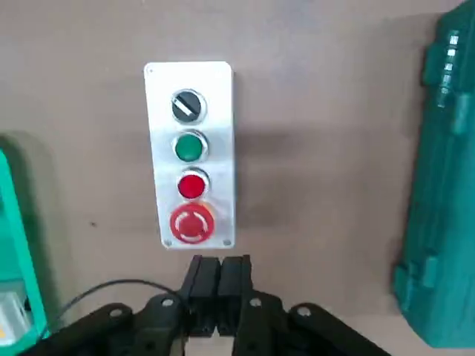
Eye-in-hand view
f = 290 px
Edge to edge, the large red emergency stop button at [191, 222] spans 3.8 cm.
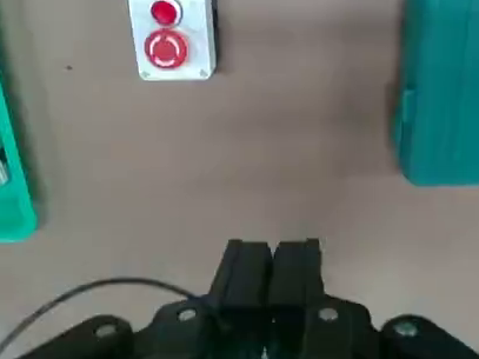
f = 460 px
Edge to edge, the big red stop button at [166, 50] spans 3.9 cm.
